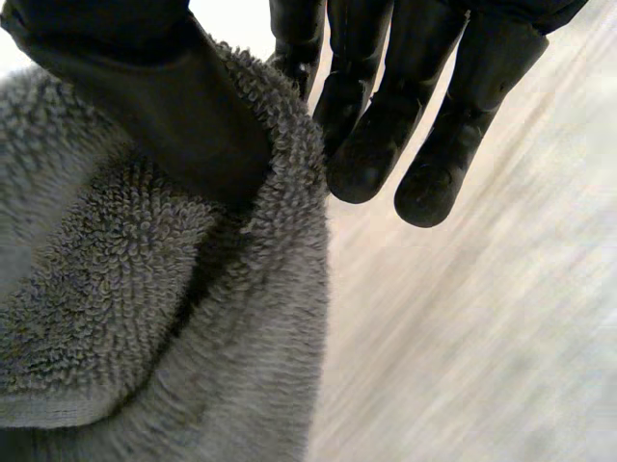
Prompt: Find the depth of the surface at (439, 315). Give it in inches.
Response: The camera is 20.5 inches from the surface at (439, 315).

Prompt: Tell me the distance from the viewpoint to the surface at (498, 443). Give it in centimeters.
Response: 43.8 centimeters.

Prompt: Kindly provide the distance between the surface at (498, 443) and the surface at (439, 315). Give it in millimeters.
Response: It comes to 161 millimeters.

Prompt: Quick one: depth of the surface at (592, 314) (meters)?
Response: Close to 0.461 meters.

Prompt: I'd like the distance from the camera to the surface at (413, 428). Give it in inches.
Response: 18.7 inches.

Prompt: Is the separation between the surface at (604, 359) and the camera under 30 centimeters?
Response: no

